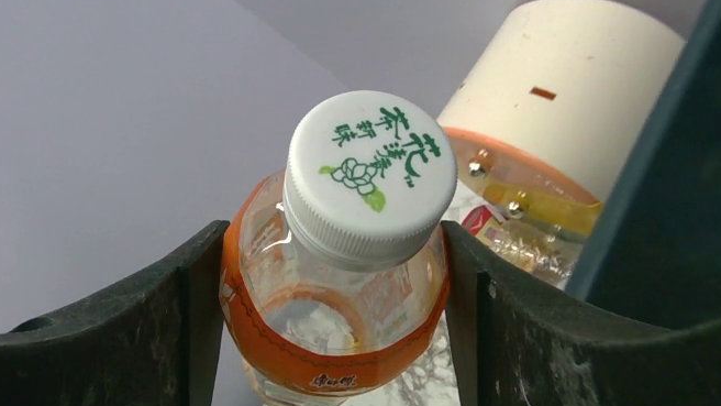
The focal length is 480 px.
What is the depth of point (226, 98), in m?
0.865
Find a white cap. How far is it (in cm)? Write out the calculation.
Location: (372, 166)
Edge pixels: (356, 271), (383, 92)
Size in pixels = sqrt((383 - 356)^2 + (271 - 92)^2) = 181 px
True size ≈ 3.7 cm
Depth = focal length * true size / size in pixels = 480 * 3.7 / 181 = 9.8 cm
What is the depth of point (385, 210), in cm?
8.6
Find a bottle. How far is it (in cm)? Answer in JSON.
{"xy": [332, 295], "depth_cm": 10.8}
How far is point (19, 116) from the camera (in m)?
0.708
